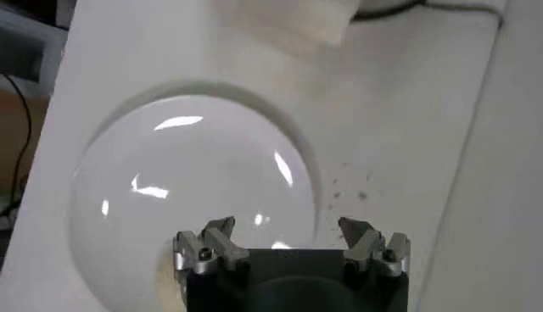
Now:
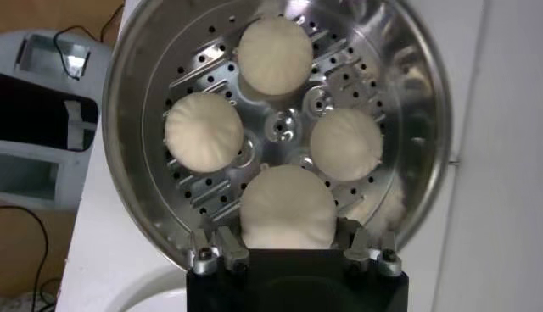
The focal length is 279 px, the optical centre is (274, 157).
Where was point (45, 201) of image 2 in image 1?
[31, 82]
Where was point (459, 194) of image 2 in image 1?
[497, 58]
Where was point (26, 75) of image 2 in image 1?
out of view
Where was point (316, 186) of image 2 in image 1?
out of view
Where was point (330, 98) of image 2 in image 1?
out of view
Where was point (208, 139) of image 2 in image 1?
out of view
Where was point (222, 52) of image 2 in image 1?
out of view
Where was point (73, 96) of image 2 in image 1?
out of view
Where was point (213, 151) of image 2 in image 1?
out of view
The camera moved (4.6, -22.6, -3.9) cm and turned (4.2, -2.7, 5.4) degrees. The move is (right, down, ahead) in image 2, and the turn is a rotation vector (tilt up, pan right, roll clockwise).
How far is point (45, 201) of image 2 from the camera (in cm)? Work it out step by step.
Match in image 1: (31, 82)
Lens distortion: small
With the camera's turn undone = (31, 82) rotated by (-4.2, 2.7, -5.4) degrees = (52, 127)
Shift in y = 127 - 201 = -74 px
Pixels from centre = 127 - 157 = -30 px
Depth = (focal length × move down - pixels from centre × move ahead) / shift = (279 × (-22.6) - (-30) × (-3.9)) / (-74) = (-6305.4 - 117) / (-74) = -6422.4 / (-74) = 86.8 cm
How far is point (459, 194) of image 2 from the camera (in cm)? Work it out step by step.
Match in image 1: (497, 58)
Lens distortion: small
With the camera's turn undone = (497, 58) rotated by (-4.2, 2.7, -5.4) degrees = (503, 56)
Shift in y = 56 - 194 = -138 px
Pixels from centre = 56 - 157 = -101 px
Depth = (focal length × move down - pixels from centre × move ahead) / shift = (279 × (-22.6) - (-101) × (-3.9)) / (-138) = (-6305.4 - 393.9) / (-138) = -6699.3 / (-138) = 48.5 cm
